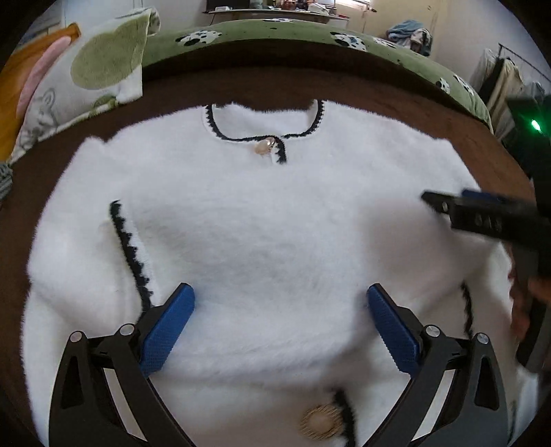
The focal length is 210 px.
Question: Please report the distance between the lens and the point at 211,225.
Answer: Around 13.5 cm.

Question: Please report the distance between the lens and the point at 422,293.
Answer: Around 11.5 cm.

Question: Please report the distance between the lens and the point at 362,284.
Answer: Around 12.1 cm.

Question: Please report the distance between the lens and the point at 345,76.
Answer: Around 43.3 cm.

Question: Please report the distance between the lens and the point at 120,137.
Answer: Around 19.5 cm.

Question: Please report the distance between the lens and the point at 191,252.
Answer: Around 12.5 cm.

